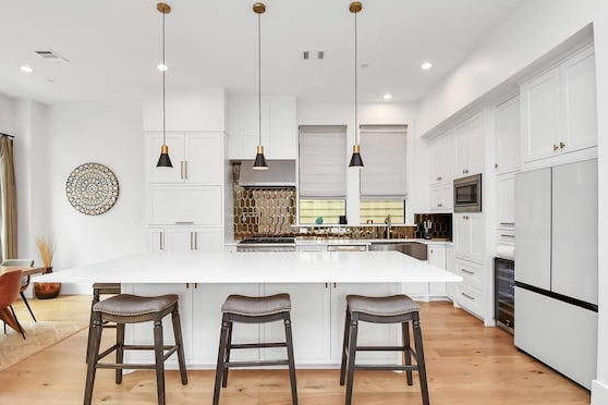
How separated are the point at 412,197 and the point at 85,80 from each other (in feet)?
16.0

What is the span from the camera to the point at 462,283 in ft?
14.8

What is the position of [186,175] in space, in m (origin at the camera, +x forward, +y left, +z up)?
(4.89, 1.61, 0.36)

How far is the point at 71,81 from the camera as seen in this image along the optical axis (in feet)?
15.1

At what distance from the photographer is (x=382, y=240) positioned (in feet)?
17.3

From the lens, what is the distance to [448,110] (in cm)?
452

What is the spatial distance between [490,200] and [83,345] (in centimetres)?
440

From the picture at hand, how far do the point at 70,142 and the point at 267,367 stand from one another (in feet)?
16.4

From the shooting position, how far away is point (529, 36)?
2.92m

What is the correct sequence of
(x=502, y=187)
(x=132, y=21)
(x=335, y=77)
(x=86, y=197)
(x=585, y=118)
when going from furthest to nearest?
1. (x=86, y=197)
2. (x=335, y=77)
3. (x=502, y=187)
4. (x=132, y=21)
5. (x=585, y=118)

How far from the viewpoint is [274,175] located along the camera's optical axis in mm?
5311

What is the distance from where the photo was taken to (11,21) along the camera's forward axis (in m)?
3.15

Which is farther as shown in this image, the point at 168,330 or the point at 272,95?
the point at 272,95

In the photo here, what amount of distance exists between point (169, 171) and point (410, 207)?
3.62 meters

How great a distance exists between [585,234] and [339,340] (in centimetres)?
185

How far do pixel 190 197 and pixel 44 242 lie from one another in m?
2.63

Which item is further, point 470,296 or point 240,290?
point 470,296

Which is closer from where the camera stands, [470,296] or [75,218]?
[470,296]

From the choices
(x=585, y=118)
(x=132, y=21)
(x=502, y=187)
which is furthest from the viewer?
(x=502, y=187)

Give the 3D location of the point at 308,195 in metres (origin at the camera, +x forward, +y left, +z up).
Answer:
(5.67, -0.08, 0.11)

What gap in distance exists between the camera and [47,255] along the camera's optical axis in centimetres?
539

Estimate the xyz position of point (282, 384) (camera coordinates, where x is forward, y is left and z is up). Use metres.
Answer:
(2.58, 0.15, -1.31)

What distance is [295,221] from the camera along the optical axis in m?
5.63
